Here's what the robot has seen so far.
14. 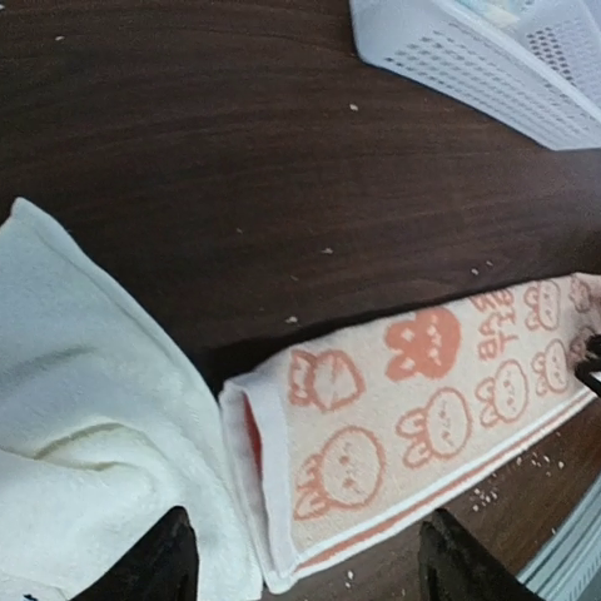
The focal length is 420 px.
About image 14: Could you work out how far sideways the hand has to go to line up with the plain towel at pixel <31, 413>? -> Left: 4.6 in
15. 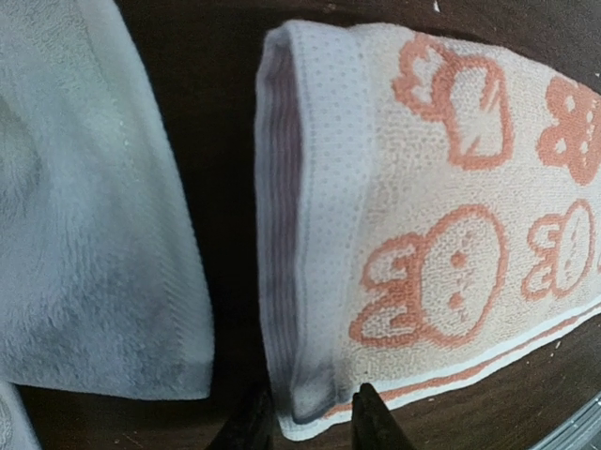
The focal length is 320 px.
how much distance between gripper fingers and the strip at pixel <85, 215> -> 3.3 in
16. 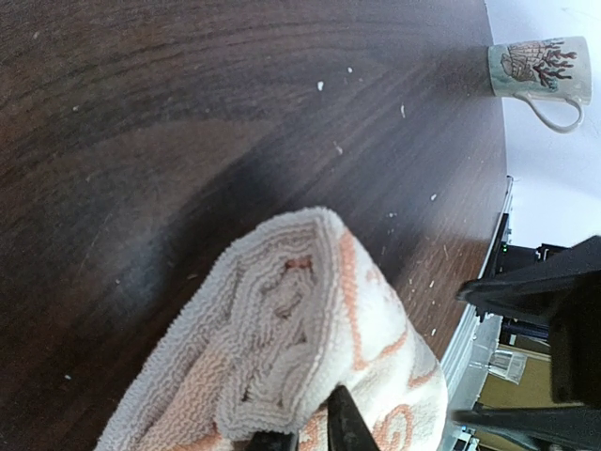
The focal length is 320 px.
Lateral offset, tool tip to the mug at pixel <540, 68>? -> Right: 11.2 in
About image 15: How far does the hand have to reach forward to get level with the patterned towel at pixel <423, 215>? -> 0.8 in
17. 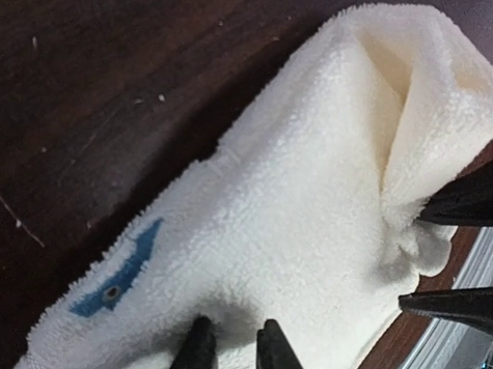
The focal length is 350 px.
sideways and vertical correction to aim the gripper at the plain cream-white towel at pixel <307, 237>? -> Right: 0.9 in, up: 0.7 in
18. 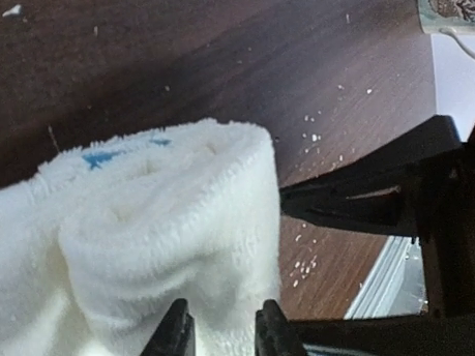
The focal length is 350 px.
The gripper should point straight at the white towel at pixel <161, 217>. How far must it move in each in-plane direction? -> Left: 0.6 in, up: 1.4 in
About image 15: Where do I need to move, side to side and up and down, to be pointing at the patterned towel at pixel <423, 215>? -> Right: 1.3 in, up: 2.2 in
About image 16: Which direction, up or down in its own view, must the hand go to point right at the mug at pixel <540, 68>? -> Up
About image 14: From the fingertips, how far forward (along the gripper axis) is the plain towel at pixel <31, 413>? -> 2.1 in
